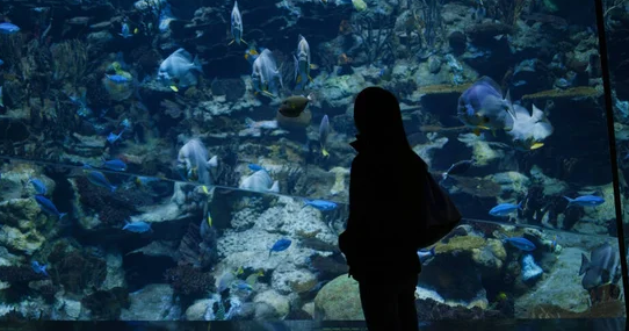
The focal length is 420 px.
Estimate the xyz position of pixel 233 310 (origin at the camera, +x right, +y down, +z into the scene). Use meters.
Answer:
(-1.10, 1.97, 5.73)

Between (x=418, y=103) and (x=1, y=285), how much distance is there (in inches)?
306

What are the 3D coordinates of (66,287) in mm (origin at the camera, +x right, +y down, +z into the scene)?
(-3751, 1843, 6335)

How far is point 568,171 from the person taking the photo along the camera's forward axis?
8.07 meters

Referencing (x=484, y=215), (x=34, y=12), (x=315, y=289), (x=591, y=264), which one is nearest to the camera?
(x=591, y=264)

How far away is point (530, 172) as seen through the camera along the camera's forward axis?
8158mm

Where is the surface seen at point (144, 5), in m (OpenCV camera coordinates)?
(-4.42, -4.16, 10.85)

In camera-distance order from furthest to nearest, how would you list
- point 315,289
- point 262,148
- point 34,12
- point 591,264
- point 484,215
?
point 34,12, point 262,148, point 484,215, point 315,289, point 591,264

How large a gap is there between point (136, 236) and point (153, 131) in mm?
3224

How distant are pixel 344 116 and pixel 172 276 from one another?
4.71 metres

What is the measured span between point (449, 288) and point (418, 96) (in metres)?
4.52

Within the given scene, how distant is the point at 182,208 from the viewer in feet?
24.6

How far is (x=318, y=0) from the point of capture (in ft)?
34.4

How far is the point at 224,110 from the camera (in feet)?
29.8

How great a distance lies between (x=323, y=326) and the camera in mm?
2137

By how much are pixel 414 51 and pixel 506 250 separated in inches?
233

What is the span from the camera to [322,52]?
10449mm

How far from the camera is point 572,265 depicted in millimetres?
5887

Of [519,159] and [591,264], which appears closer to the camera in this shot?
[591,264]

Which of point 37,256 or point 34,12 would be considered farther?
point 34,12

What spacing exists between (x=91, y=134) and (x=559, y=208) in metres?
9.24

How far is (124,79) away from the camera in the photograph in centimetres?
788

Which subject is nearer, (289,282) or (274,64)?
(274,64)
